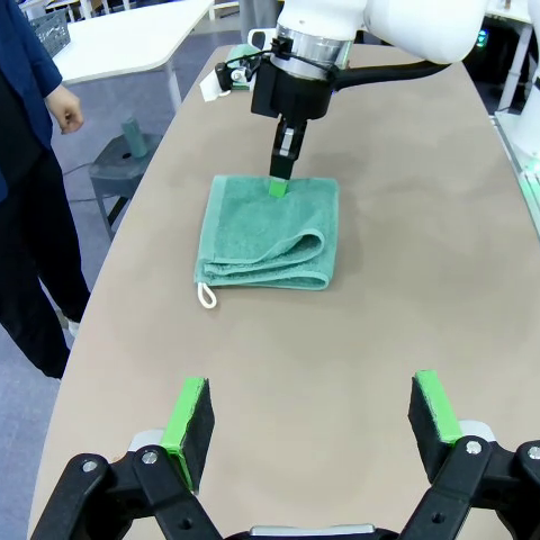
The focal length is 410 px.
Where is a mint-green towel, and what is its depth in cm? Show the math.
Position in the image: (262, 241)
Opposite edges: (202, 228), (336, 235)
Apparent span = √((336 − 202)² + (235 − 228)²) = 134 px
Real span ≈ 17.7 cm
Depth = focal length × real span / apparent span = 410 × 17.7 / 134 = 54.2 cm
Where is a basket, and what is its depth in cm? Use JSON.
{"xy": [50, 27], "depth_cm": 97.6}
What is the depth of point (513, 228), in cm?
53.1
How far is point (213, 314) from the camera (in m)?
0.46
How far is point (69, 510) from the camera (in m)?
0.07
